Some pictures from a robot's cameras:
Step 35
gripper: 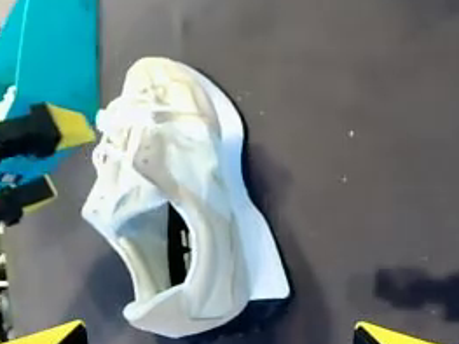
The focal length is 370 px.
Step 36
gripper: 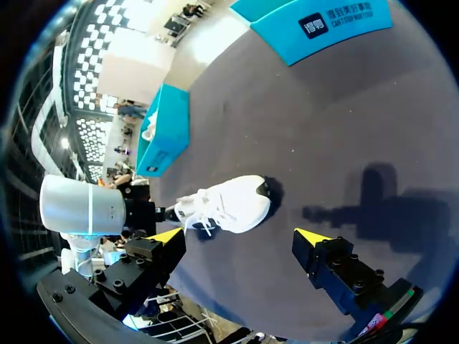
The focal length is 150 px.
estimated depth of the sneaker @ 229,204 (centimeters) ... 26.1
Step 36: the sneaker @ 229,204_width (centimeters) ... 9.2
